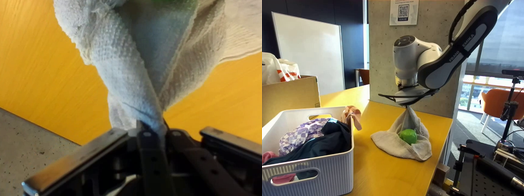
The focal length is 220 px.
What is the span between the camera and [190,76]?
17.1cm

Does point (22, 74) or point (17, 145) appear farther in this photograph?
point (17, 145)

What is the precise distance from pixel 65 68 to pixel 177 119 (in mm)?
231

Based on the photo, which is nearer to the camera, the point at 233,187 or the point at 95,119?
the point at 233,187

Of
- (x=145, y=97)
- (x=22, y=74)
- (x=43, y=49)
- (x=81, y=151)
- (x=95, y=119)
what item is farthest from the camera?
(x=95, y=119)

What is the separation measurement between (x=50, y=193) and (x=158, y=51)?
11.3 cm

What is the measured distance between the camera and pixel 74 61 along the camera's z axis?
13.90 inches

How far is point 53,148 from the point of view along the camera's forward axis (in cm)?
53.0

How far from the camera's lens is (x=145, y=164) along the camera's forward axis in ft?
0.303

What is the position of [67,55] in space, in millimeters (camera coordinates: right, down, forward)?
(-101, -67, 347)

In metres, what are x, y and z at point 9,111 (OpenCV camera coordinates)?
(-0.281, 0.030, 0.493)

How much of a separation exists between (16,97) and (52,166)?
16.11 inches

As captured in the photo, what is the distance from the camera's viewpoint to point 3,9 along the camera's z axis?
0.298m

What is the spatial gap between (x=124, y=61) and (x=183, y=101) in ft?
0.884

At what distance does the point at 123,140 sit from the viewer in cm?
11.8

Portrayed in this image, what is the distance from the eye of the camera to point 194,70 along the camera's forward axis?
0.171m

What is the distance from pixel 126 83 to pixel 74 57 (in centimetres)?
22.9

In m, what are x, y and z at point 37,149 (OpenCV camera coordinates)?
(-0.218, 0.122, 0.503)

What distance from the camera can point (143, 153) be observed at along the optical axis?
10.0 centimetres

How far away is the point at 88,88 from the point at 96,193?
0.308 m

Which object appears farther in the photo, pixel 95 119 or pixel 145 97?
pixel 95 119

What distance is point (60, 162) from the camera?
9.8 centimetres

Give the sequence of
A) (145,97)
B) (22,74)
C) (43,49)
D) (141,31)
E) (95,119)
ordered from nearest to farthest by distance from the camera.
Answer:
(145,97), (141,31), (43,49), (22,74), (95,119)
